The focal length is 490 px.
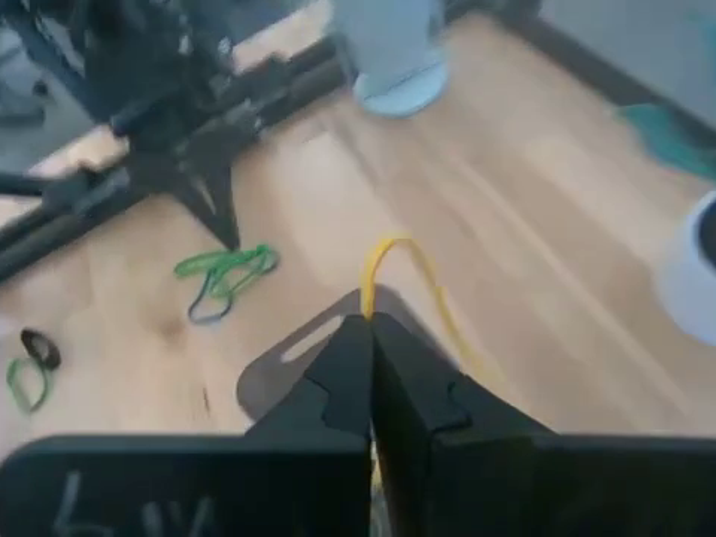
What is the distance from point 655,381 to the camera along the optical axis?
36.8 cm

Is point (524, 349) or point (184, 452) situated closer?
point (184, 452)

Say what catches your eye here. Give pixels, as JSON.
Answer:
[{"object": "thin yellow rubber band", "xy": [403, 284]}]

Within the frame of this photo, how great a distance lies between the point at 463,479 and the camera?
54mm

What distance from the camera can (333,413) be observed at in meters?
0.06

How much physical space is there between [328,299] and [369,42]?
0.865 ft

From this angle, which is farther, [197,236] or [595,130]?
[197,236]

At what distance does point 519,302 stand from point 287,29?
0.50 meters

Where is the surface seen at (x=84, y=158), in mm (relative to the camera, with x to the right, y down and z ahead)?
(-364, -146, 611)

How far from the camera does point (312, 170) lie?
54.2 centimetres

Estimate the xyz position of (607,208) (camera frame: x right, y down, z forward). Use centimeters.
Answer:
(21.7, -5.3, 44.3)

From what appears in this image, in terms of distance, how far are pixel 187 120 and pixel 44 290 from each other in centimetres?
36.7

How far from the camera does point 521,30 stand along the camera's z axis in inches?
22.47

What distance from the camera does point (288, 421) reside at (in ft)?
0.20

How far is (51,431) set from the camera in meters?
0.45

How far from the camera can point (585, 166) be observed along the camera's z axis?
18.45 inches

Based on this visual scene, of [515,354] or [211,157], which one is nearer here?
[211,157]

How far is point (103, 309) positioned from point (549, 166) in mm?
485
